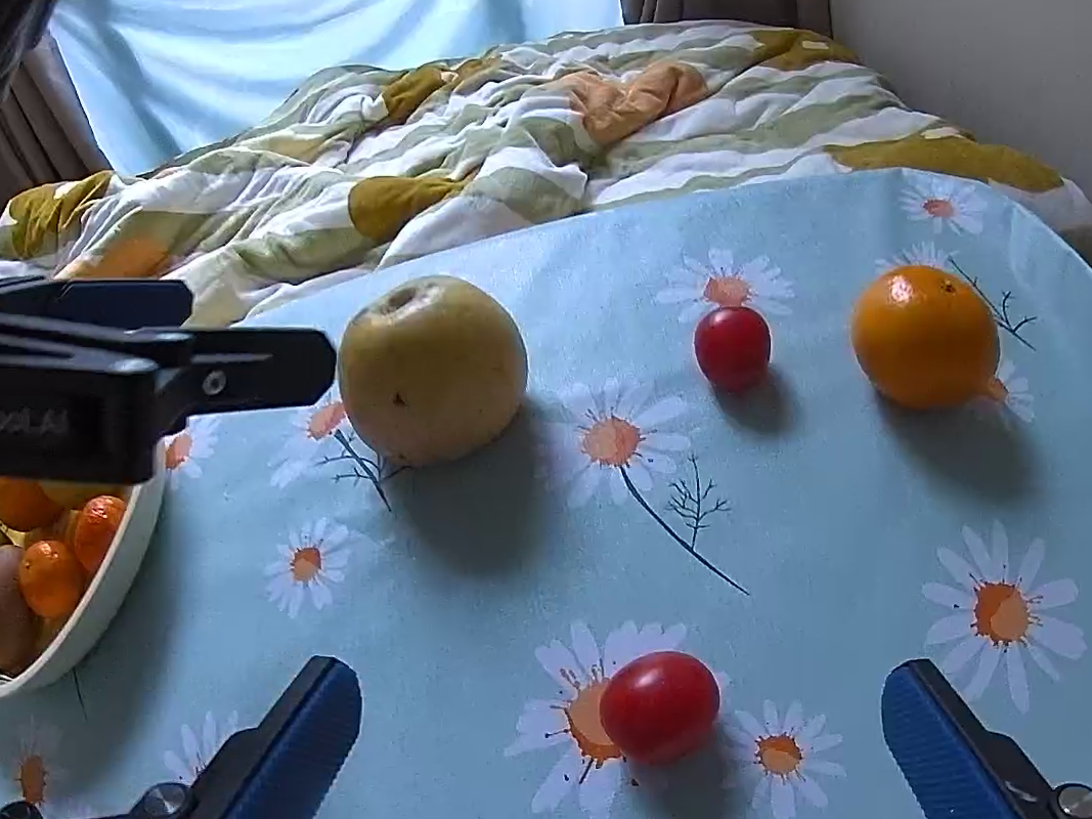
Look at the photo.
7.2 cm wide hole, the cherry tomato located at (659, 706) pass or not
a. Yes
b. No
a
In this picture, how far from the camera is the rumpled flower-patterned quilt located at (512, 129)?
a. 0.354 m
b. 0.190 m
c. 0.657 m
c
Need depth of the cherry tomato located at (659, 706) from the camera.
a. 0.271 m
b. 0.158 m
b
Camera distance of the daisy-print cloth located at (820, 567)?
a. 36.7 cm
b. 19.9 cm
b
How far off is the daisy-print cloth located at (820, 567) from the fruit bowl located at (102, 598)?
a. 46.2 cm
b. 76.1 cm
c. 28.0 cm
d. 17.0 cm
c
